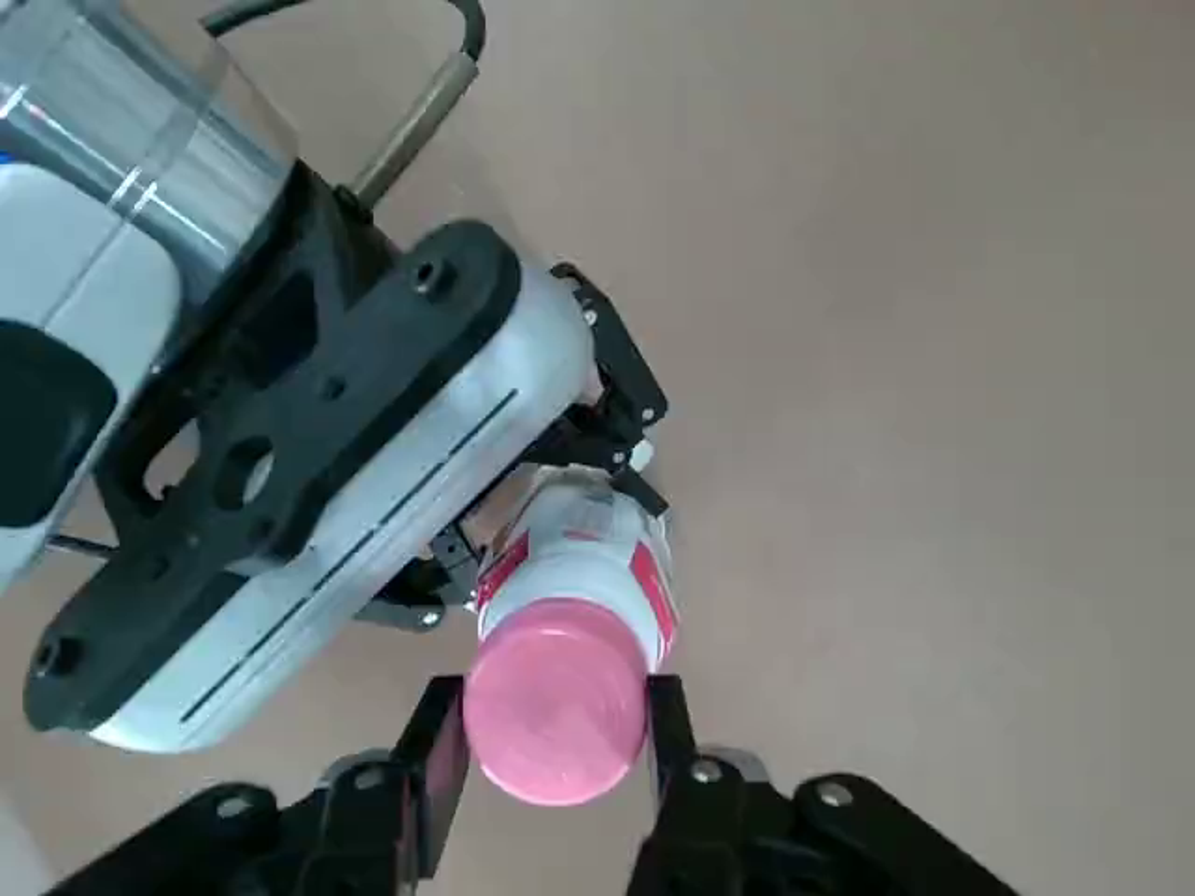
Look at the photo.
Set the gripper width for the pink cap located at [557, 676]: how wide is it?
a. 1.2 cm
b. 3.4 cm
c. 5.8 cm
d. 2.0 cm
b
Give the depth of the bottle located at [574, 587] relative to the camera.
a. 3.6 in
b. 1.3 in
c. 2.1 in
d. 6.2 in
d
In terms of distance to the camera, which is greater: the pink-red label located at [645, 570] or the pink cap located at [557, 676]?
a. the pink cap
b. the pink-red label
b
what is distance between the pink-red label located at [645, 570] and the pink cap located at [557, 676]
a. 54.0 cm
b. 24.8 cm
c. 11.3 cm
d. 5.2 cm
d
